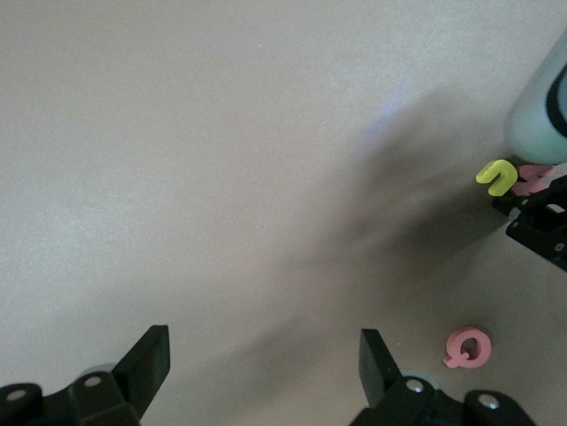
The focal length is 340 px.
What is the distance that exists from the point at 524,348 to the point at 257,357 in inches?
8.60

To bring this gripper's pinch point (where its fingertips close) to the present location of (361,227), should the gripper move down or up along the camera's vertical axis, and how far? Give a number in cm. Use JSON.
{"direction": "up", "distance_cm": 5.4}

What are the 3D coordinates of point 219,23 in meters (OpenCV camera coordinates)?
(-0.050, -0.143, 0.253)

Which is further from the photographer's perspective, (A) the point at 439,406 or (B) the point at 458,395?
(B) the point at 458,395

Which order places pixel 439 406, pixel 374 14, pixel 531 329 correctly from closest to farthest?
pixel 439 406, pixel 374 14, pixel 531 329

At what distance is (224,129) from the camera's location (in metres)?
0.260

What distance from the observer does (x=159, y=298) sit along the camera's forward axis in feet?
0.892

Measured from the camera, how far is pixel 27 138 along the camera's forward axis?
0.259 m

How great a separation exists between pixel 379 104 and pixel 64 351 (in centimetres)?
31.7

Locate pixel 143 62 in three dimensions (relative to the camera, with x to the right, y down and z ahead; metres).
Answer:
(-0.106, -0.115, 0.255)

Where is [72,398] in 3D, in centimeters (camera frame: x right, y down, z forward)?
(-6.2, 5.3, 9.8)

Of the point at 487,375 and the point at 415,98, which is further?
the point at 487,375

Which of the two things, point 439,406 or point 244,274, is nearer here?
point 439,406

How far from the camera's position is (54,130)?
259mm

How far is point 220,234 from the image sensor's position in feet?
0.878

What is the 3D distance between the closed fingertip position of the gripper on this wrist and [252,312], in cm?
11.2

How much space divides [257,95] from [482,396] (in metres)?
0.228

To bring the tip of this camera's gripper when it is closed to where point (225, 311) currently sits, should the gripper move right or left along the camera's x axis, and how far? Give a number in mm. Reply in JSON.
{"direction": "left", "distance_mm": 38}

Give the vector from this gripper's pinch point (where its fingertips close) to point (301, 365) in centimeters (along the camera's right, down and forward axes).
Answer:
(2.3, 5.8, 11.4)

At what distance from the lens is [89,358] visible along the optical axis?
10.86 inches

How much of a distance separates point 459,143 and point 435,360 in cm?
17.5

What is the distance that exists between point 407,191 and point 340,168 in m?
0.055

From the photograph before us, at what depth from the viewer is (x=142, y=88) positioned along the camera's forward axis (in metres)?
0.256

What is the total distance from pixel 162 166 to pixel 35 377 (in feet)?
0.661

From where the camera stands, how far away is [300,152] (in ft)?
0.860

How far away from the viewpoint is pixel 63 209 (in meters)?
0.264

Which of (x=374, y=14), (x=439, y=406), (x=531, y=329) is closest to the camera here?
(x=439, y=406)
